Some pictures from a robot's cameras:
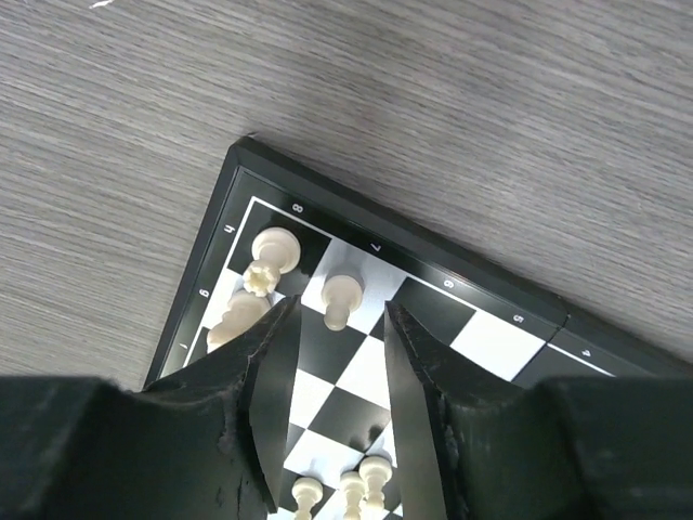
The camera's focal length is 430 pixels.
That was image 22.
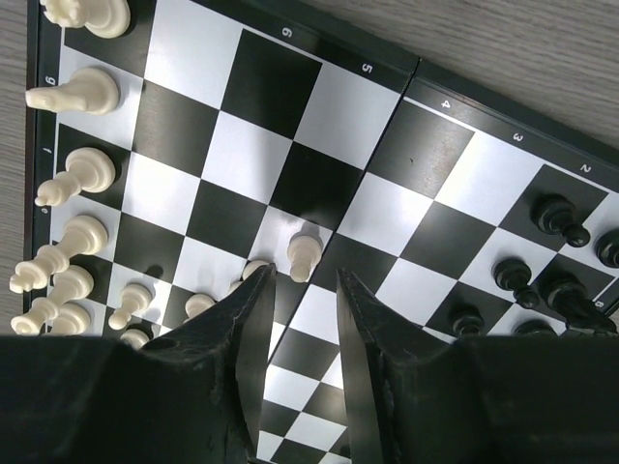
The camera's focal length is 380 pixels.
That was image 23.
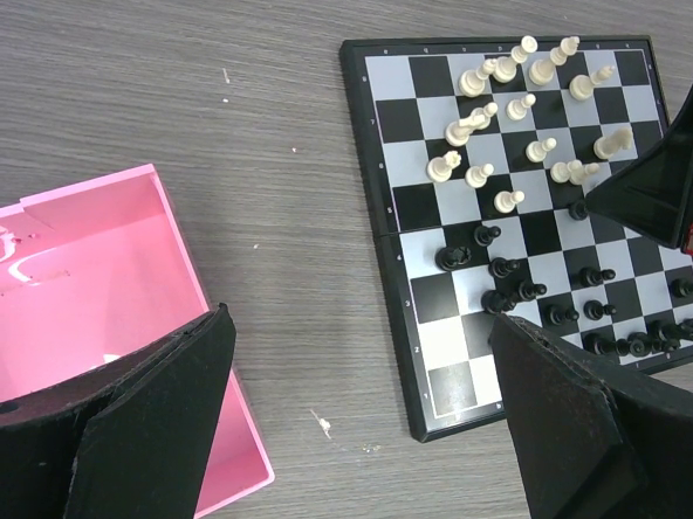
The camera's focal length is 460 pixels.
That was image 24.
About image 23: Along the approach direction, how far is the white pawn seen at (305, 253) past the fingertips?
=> About 0.022 m along the axis.
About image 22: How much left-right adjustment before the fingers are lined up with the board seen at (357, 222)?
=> For the board seen at (357, 222): 0.006 m right.
